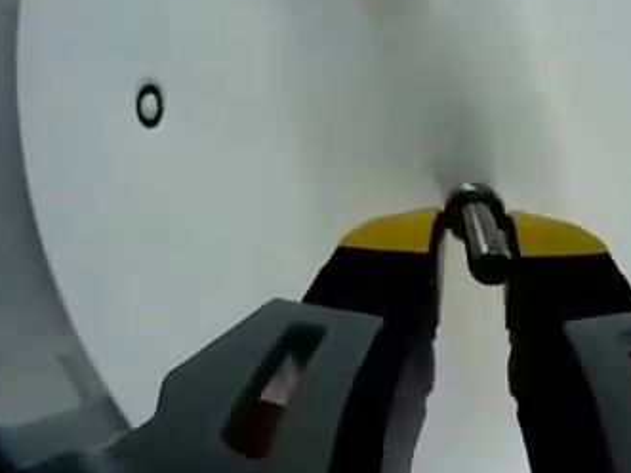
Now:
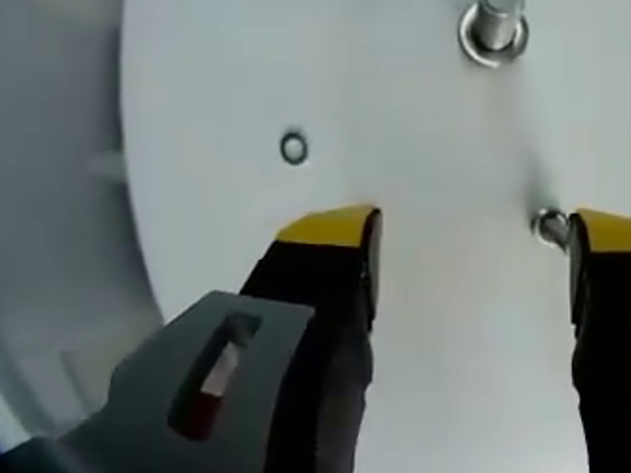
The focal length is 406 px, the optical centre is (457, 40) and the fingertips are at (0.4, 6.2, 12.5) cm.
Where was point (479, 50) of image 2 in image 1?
out of view
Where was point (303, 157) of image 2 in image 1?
[158, 115]
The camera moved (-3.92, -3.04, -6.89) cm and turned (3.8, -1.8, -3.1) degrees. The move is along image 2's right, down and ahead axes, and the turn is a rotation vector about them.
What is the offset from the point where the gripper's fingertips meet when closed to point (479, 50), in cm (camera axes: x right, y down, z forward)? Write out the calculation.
Match in image 1: out of view, so can't triangulate
Depth ≈ 20.6 cm
Right of the camera = (x - centre x) × depth / focal length = (479 - 457) × 20.6 / 406 = 1.1 cm
Down from the camera = (y - centre y) × depth / focal length = (50 - 40) × 20.6 / 406 = 0.5 cm
Offset = (right, down, depth) - fingertips = (1.1, 0.5, 20.6) - (0.4, 6.2, 12.5) = (0.7, -5.7, 8.1) cm
Between the fingers? no
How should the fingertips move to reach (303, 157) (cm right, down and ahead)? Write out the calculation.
Match in image 1: (158, 115)
Lens distortion: too large to triangulate
Depth ≈ 20.8 cm
Right of the camera ≈ -8.6 cm
Down from the camera ≈ 6.5 cm
Offset = (right, down, depth) - fingertips = (-8.6, 6.5, 20.8) - (0.4, 6.2, 12.5) = (-9.0, 0.3, 8.3) cm
Between the fingers? no
